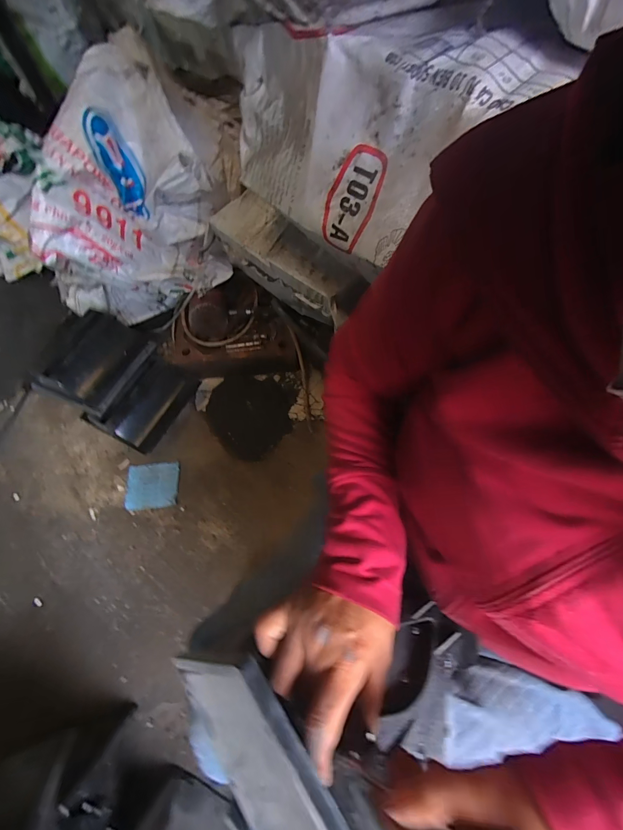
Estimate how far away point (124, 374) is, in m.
0.872
